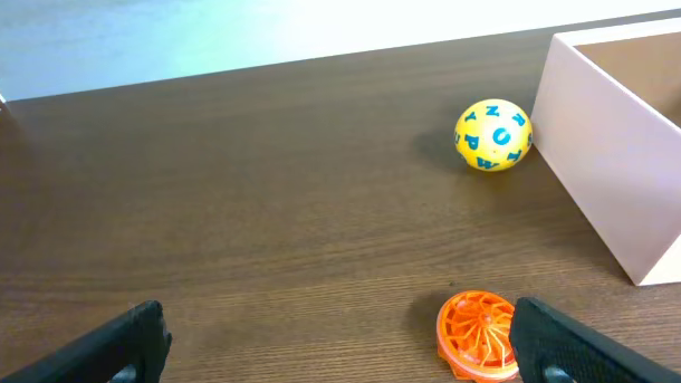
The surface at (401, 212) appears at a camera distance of 322 mm.
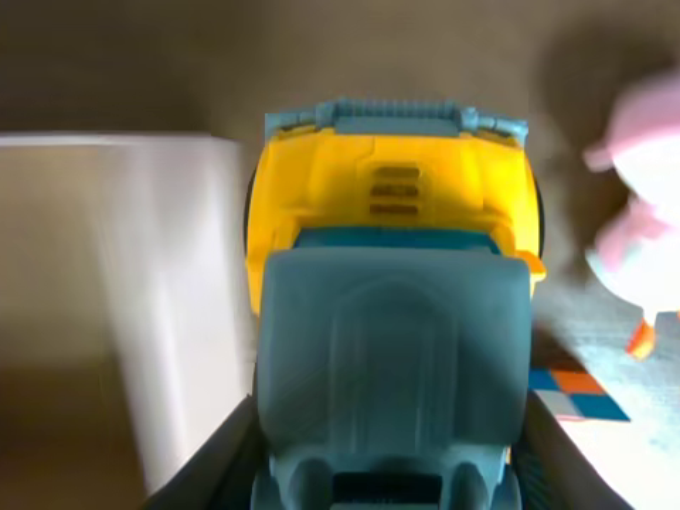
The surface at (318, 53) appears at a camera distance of 228 mm.
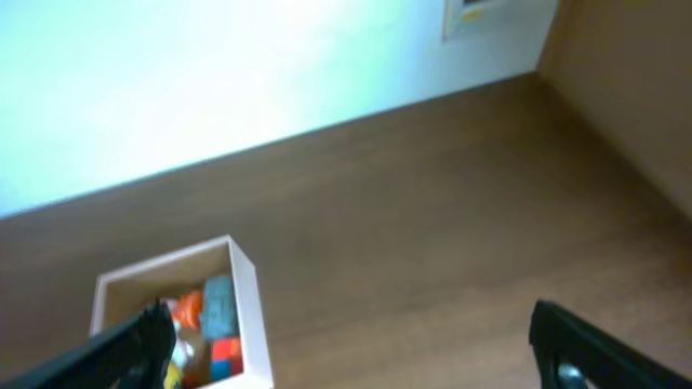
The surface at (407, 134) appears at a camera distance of 689 mm.
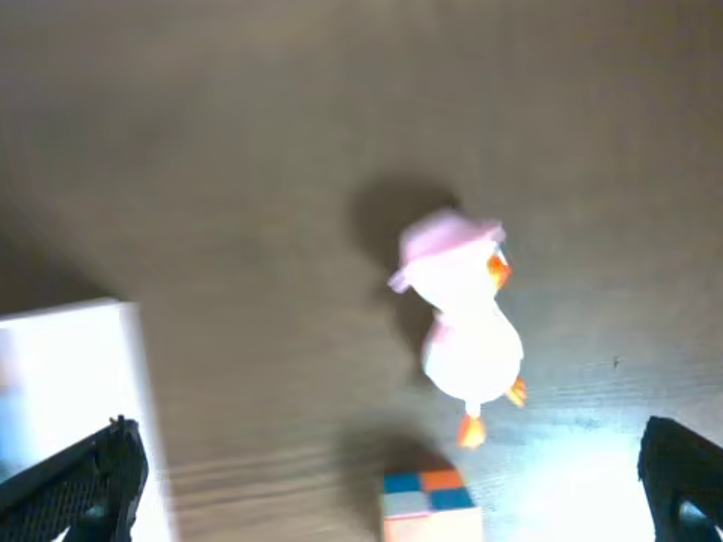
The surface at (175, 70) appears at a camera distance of 307 mm.
